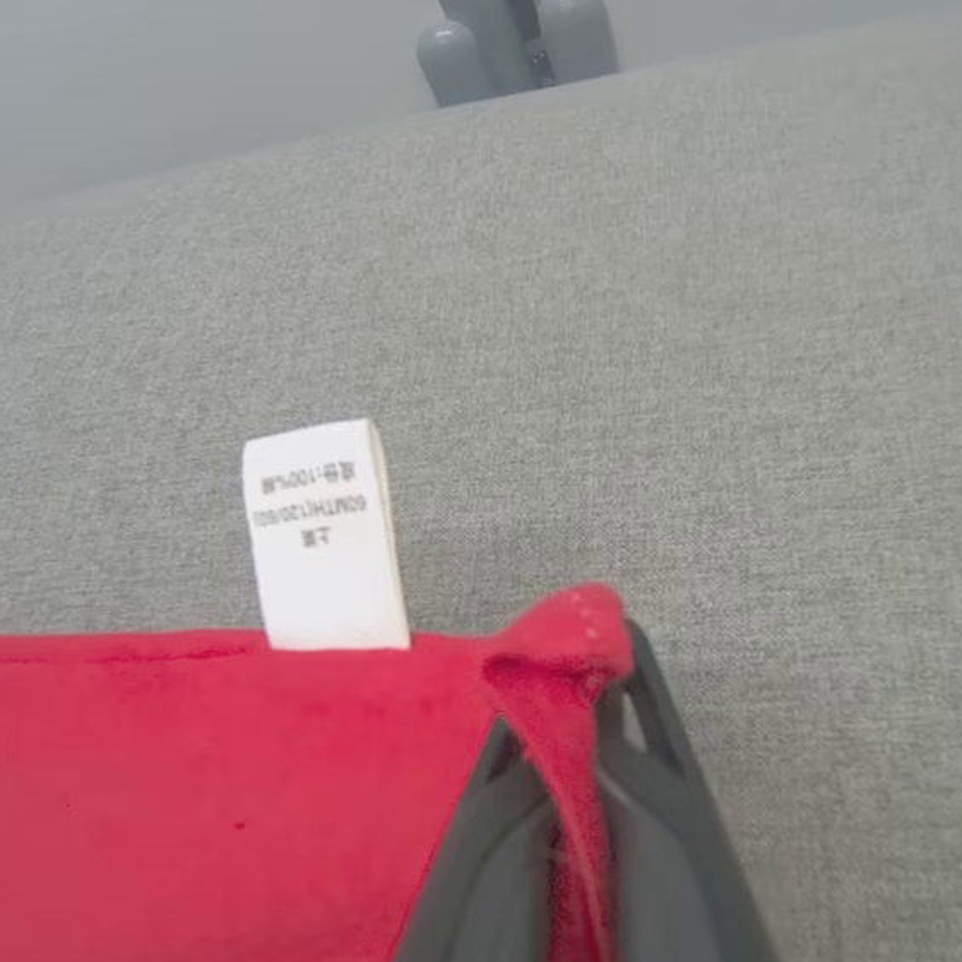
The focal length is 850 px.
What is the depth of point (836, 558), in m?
0.156
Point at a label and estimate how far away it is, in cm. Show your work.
Location: (327, 534)
Opposite edges: (306, 427), (337, 647)
Size in pixels = √((337 - 306)² + (647 - 427)²) = 222 px
Actual size ≈ 3.2 cm
Depth = focal length · actual size / size in pixels = 850 · 3.2 / 222 = 12.3 cm
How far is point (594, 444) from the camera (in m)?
0.180
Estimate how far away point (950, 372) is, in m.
0.169
